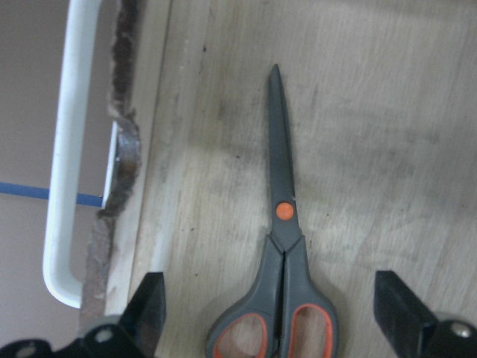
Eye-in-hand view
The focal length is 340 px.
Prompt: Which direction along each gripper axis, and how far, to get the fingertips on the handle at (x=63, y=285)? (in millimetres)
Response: Left by 102 mm / up by 3 mm / forward by 14 mm

